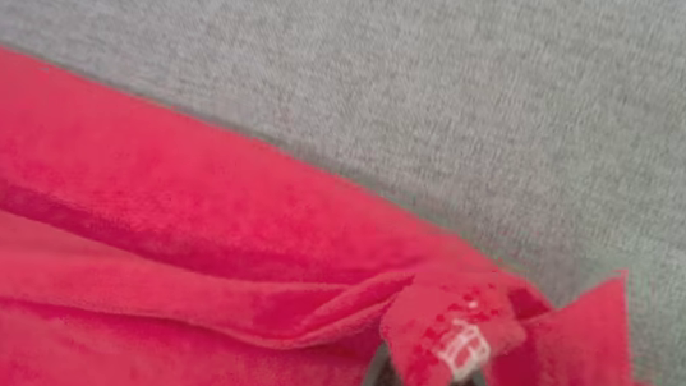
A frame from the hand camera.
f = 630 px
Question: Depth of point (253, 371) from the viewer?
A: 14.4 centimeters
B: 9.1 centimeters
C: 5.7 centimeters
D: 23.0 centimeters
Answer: A

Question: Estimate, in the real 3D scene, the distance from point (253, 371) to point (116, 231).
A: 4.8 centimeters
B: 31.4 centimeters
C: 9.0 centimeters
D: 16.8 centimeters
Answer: A

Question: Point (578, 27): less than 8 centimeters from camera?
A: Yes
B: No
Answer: B

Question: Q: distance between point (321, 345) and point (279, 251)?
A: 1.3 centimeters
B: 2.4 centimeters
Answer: B

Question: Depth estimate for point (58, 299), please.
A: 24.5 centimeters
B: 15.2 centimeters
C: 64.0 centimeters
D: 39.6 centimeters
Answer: B

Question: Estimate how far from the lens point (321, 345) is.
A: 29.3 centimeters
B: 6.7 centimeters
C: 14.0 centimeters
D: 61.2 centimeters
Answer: C

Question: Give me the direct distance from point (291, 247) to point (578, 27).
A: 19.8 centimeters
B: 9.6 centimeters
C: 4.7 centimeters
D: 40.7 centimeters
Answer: B

